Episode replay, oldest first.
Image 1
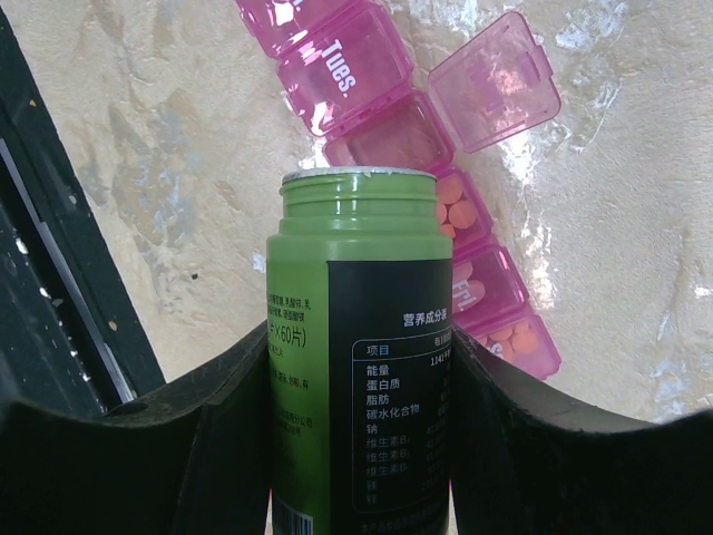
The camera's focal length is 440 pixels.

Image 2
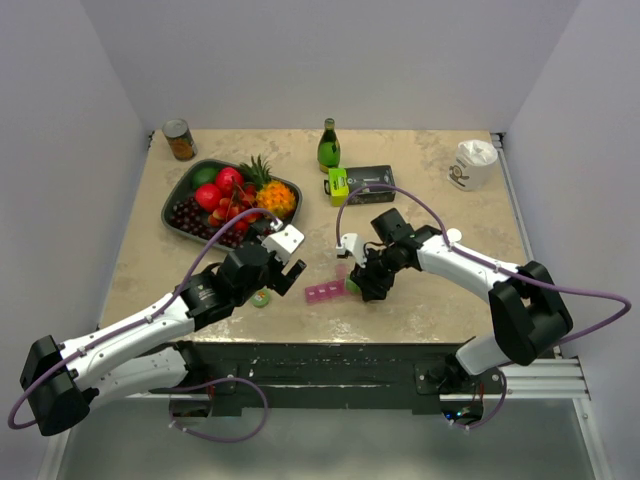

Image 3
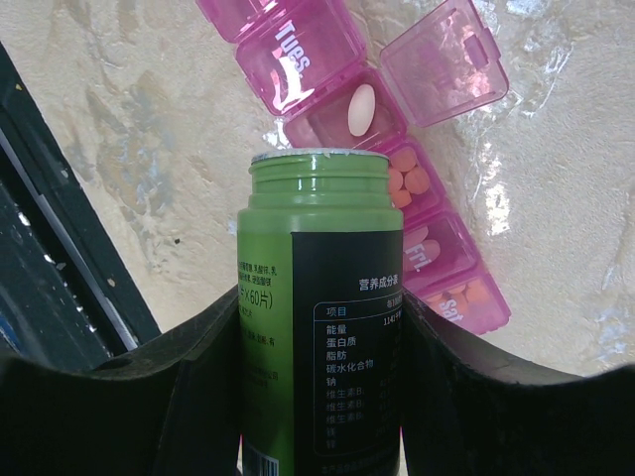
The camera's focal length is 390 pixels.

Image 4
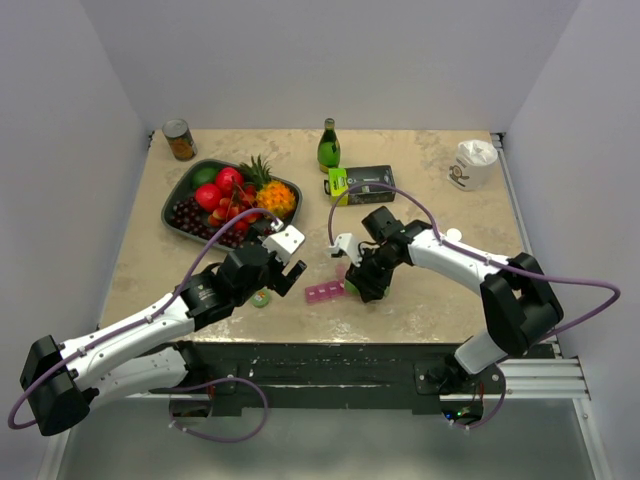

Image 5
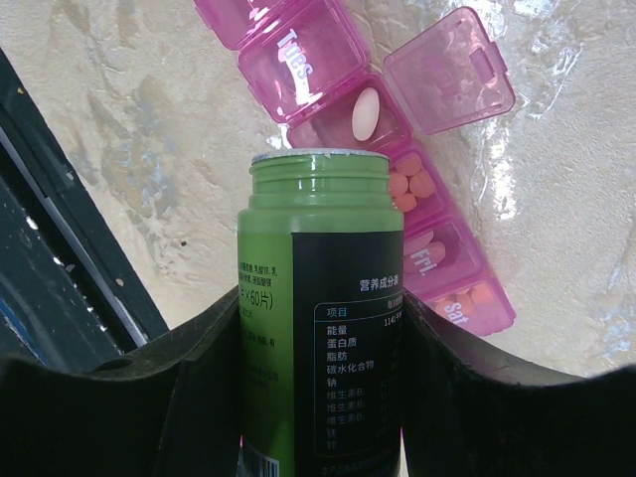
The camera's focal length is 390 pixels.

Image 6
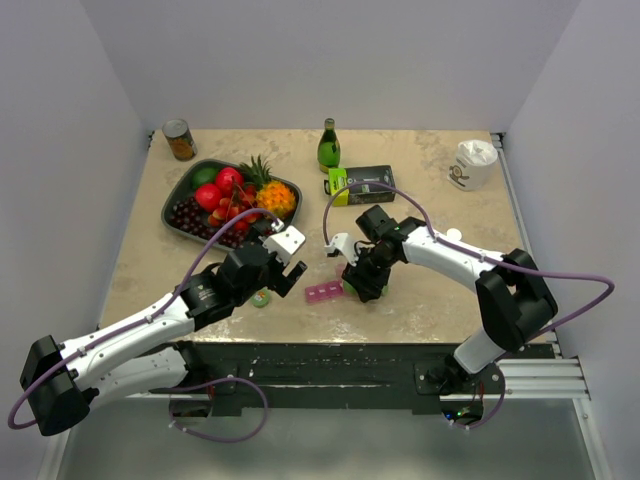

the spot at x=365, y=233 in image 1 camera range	3.8 inches
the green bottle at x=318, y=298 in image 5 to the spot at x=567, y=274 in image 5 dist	5.0 inches
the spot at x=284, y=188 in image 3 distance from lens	3.9 inches
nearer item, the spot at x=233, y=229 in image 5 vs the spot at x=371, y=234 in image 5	the spot at x=371, y=234 in image 5
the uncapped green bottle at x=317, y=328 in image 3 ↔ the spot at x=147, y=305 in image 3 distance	7.2 inches
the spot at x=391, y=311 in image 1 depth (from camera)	3.8 inches
